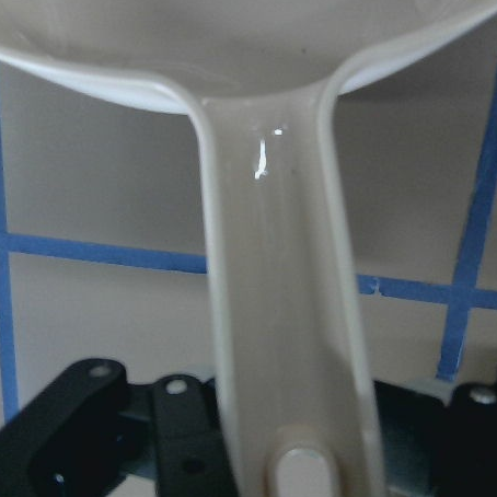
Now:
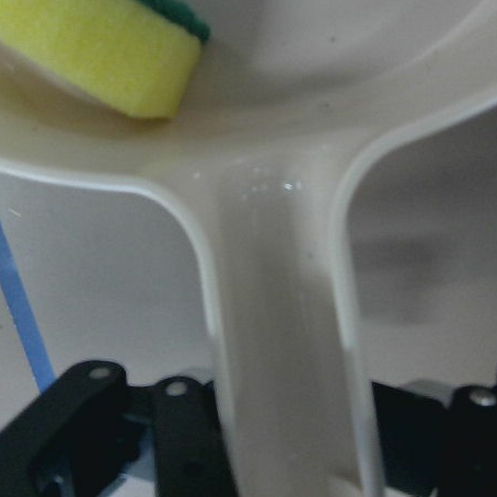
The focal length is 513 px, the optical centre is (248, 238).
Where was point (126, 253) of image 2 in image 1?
hidden
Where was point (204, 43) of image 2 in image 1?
out of view
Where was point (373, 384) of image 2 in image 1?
on the gripper
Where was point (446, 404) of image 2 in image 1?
on the gripper
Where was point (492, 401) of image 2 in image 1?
on the gripper
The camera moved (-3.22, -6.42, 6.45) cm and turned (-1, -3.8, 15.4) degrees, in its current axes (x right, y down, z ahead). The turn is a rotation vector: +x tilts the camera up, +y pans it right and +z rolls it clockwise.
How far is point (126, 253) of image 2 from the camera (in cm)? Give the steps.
Same point in image 1: hidden, so can't triangulate
Depth ≈ 19.2 cm
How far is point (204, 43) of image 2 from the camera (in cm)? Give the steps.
Same point in image 1: out of view, so can't triangulate
Depth ≈ 16.3 cm
